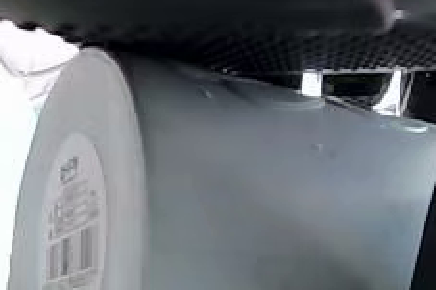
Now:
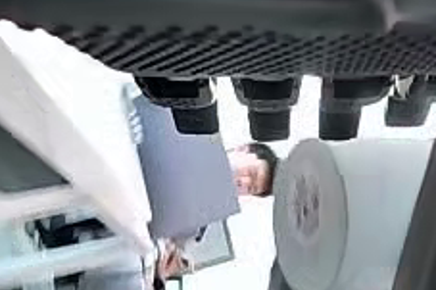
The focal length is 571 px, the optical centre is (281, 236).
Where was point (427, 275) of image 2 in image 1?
on the gripper
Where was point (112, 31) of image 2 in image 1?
on the gripper
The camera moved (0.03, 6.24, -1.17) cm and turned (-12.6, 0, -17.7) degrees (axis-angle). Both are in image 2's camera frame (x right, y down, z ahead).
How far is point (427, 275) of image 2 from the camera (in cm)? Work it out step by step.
Match in image 1: it moves with the camera, so can't triangulate
Depth by eye: about 6.2 cm
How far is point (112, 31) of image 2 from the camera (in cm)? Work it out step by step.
Match in image 1: it moves with the camera, so can't triangulate
Depth by eye: about 6.5 cm
